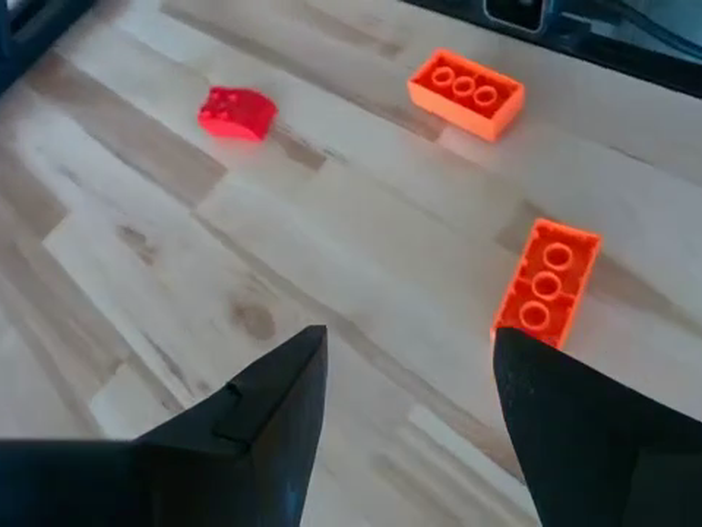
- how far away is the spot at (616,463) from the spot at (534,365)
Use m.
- 0.024 m
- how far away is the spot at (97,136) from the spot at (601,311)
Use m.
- 0.407 m
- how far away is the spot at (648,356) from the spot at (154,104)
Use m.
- 0.399 m
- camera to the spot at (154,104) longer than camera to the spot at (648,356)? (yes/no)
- yes
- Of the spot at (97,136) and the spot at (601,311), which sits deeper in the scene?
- the spot at (97,136)
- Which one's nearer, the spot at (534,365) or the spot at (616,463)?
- the spot at (616,463)
